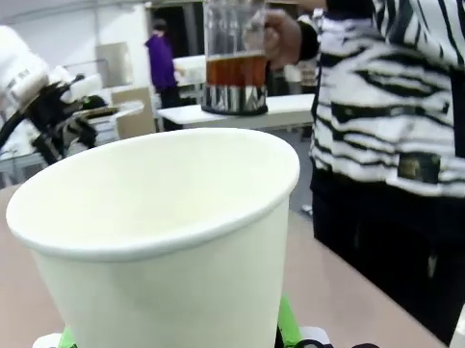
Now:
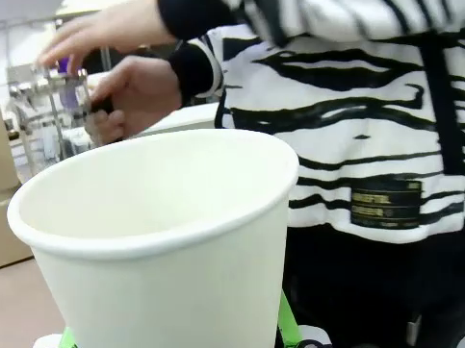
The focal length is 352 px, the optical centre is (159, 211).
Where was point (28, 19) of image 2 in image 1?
[117, 0]
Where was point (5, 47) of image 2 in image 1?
[94, 26]
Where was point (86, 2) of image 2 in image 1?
out of view
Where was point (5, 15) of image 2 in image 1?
out of view
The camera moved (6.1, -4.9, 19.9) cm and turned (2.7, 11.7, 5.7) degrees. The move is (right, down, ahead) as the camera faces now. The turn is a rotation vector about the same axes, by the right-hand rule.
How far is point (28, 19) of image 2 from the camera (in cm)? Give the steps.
Match in image 1: (117, 0)
Lens distortion: too large to triangulate
Depth ≈ 545.3 cm
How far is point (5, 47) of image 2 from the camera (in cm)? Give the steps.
Match in image 1: (94, 26)
Lens distortion: too large to triangulate
Depth ≈ 544.8 cm
